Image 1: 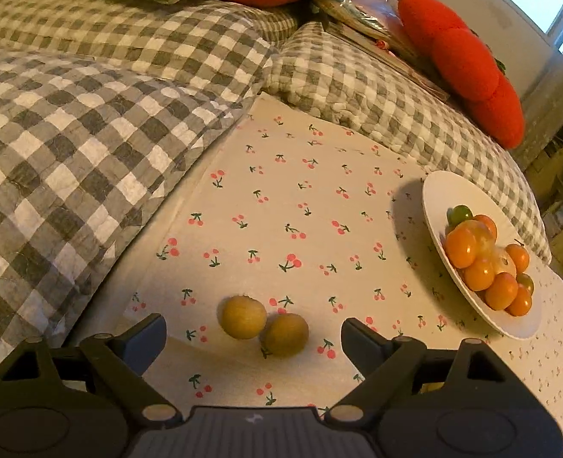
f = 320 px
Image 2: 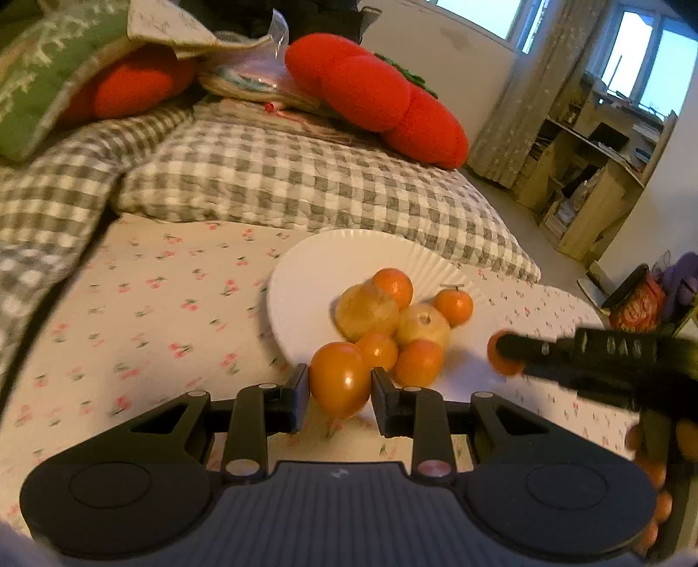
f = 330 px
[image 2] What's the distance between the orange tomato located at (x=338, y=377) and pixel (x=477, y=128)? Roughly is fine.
240 centimeters.
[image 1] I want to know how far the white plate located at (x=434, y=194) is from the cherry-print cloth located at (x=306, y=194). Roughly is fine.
14 centimeters.
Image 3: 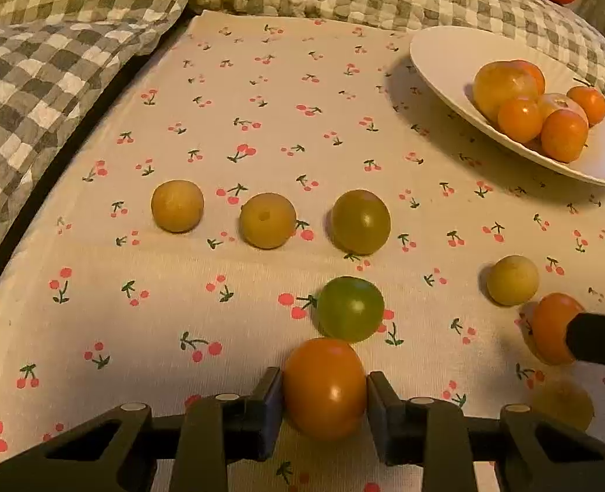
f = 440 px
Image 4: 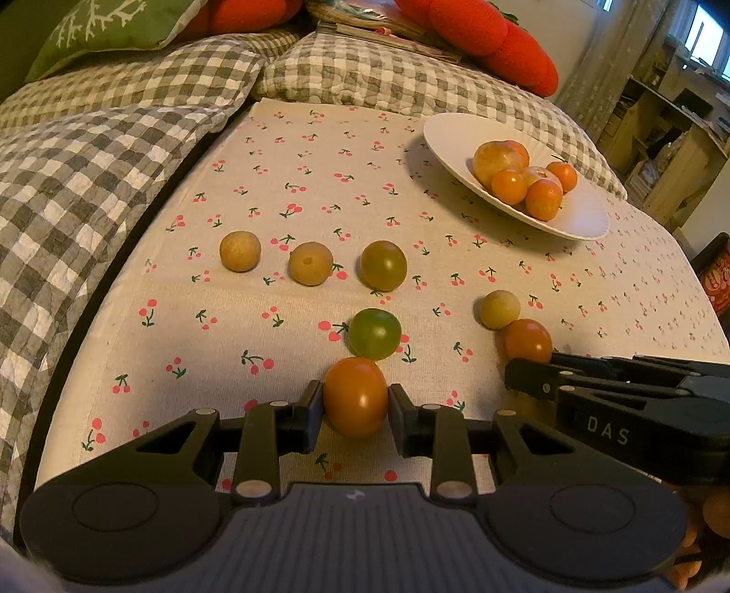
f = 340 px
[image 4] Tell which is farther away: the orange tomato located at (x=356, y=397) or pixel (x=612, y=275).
Pixel (x=612, y=275).
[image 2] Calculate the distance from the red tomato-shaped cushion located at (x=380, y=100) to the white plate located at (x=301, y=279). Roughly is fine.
29 centimeters.
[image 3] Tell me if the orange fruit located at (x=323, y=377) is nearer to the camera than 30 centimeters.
Yep.
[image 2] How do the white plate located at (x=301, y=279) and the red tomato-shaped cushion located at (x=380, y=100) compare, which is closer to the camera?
The white plate.
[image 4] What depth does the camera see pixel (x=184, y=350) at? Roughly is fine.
17 centimeters.
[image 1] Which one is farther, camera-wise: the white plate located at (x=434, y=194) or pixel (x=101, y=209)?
The white plate located at (x=434, y=194).
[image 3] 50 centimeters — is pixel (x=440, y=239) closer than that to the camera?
Yep.
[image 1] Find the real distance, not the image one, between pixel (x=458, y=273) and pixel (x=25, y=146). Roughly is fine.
34 centimeters.
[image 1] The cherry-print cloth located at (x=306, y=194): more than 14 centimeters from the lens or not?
Yep.
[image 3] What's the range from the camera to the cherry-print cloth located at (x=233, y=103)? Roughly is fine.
28 centimeters.
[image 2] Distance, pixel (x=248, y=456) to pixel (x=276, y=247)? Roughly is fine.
28 centimeters.
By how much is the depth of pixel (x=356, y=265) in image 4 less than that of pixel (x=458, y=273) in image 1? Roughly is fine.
4 centimeters.
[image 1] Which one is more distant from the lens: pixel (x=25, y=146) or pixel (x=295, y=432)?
Pixel (x=25, y=146).
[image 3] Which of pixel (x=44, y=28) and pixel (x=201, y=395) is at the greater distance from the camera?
Pixel (x=44, y=28).
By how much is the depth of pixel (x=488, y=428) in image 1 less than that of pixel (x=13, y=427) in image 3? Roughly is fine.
9 centimeters.
